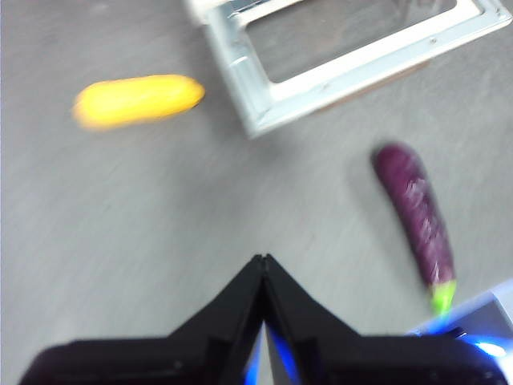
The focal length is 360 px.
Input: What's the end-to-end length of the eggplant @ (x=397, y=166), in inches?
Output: about 6.4 in
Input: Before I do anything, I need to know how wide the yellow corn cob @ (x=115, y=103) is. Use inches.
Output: about 2.0 in
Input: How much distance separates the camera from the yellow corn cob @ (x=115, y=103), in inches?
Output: about 16.3 in
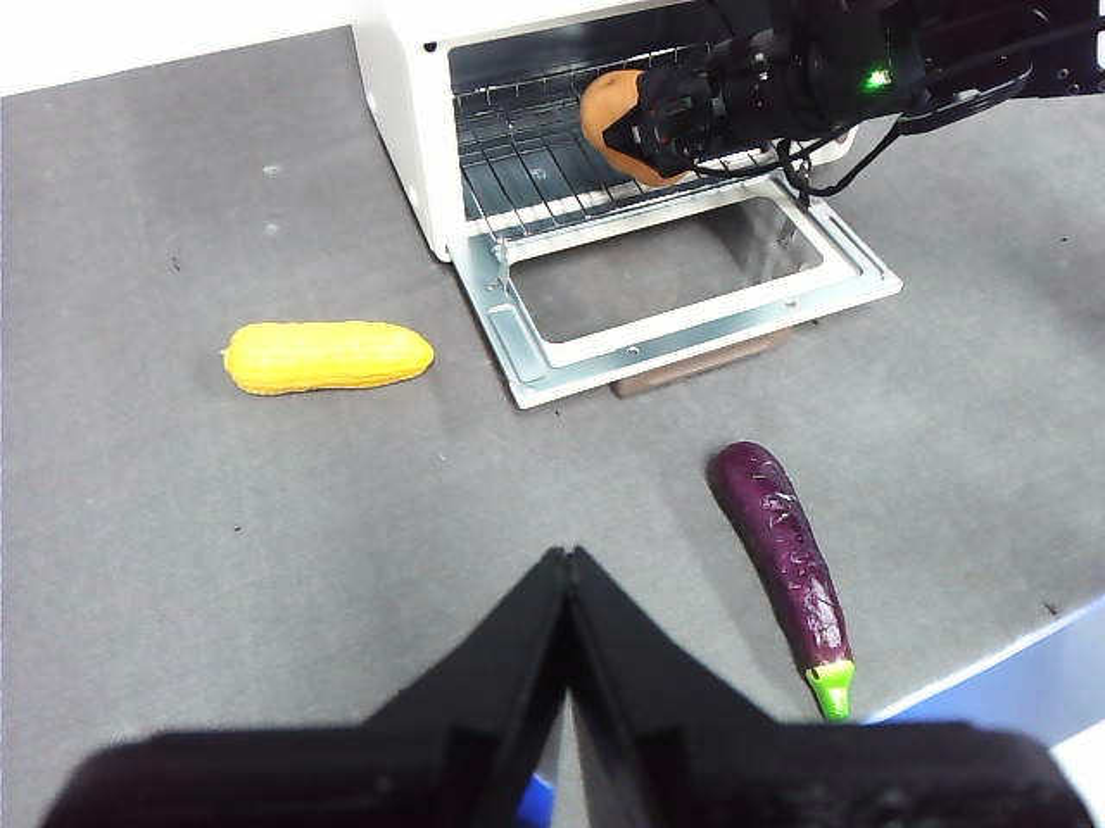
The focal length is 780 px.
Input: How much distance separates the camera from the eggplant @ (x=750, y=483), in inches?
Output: about 18.8 in
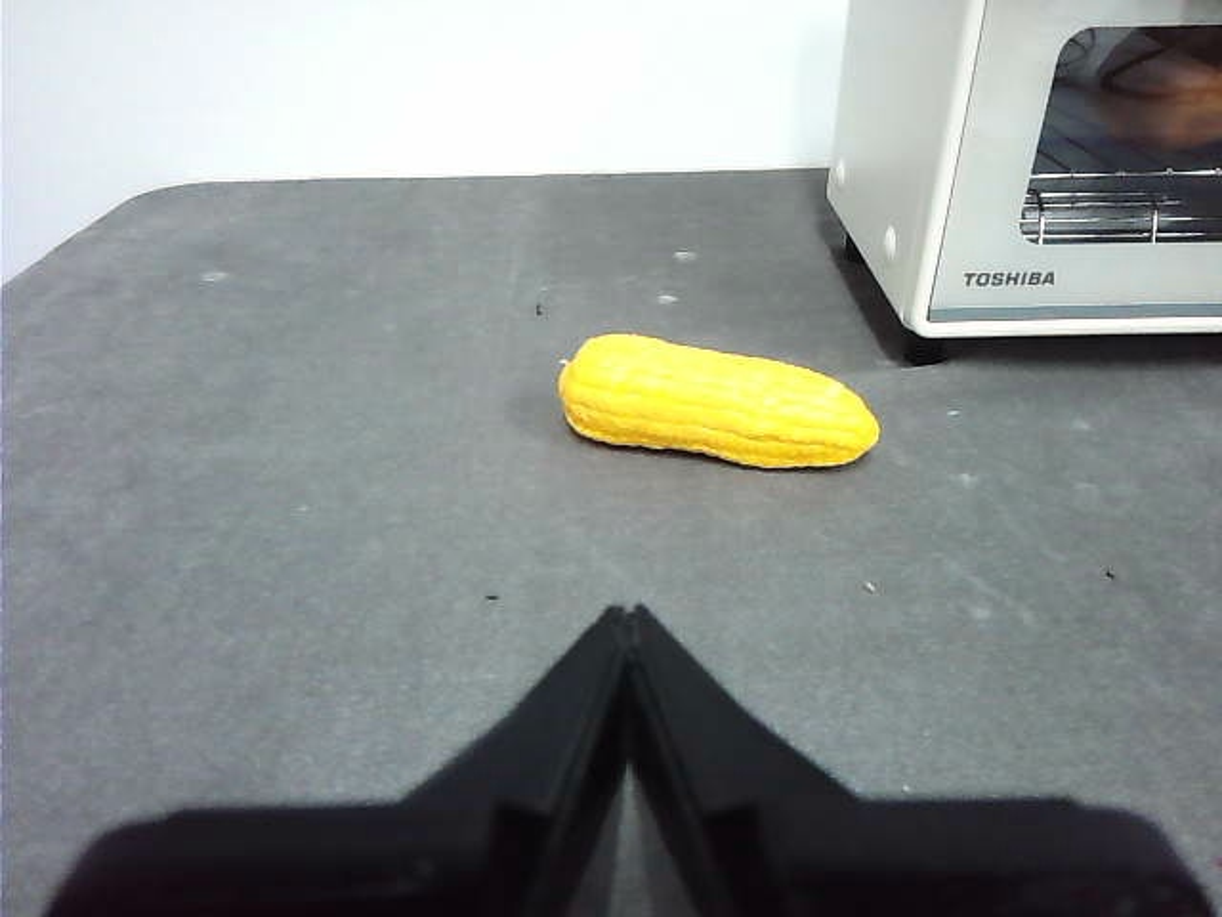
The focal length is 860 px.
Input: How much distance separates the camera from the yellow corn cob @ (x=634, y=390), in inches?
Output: about 14.1 in
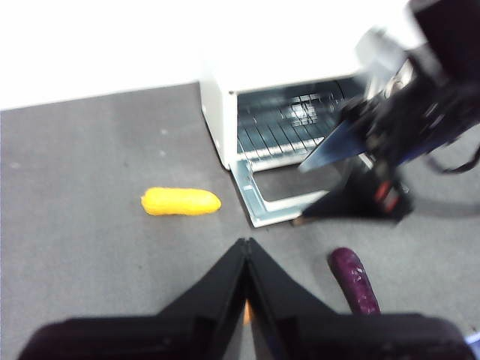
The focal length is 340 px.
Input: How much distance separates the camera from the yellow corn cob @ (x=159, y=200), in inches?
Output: about 22.9 in
